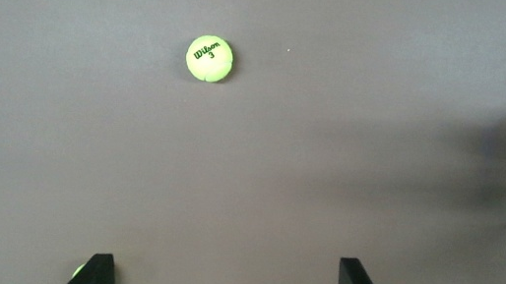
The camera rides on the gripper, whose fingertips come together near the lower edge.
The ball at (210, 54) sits 54.2 cm from the camera.
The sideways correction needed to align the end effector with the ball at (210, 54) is 4.9 cm to the left.
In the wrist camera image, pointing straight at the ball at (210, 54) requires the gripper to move up.
